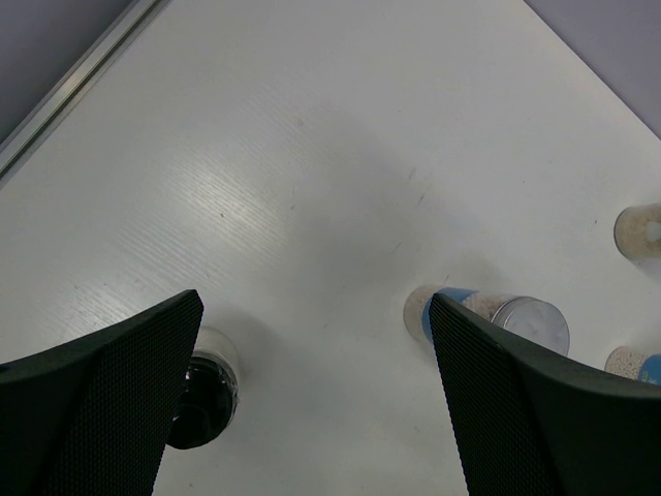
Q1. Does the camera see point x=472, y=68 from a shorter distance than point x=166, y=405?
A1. No.

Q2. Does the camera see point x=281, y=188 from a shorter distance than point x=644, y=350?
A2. Yes.

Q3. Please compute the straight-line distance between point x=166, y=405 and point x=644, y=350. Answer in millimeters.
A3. About 554mm.

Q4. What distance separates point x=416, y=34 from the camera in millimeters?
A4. About 410mm.

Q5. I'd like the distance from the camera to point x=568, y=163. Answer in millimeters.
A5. About 450mm.

